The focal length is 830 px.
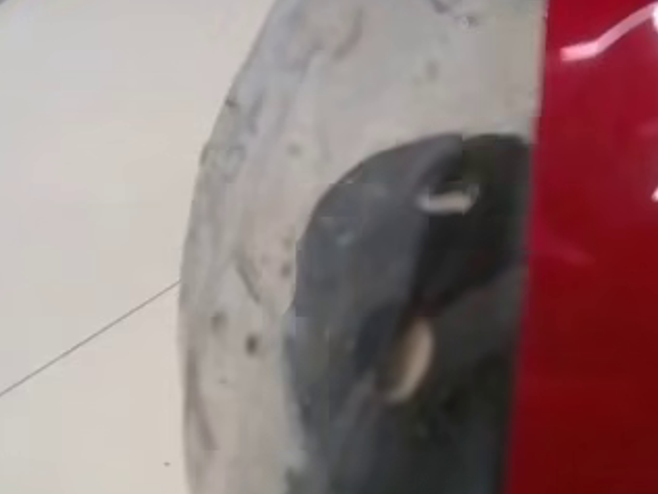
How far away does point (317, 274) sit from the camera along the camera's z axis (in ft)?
0.457

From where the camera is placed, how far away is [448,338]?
109mm

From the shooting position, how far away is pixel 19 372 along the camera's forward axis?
0.290 meters

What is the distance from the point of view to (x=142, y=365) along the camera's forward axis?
11.39 inches

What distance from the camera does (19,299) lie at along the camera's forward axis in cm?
32.3

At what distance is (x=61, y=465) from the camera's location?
0.839 feet

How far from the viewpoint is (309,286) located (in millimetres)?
139

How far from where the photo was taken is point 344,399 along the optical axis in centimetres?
10.9

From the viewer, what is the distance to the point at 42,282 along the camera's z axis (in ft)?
1.081
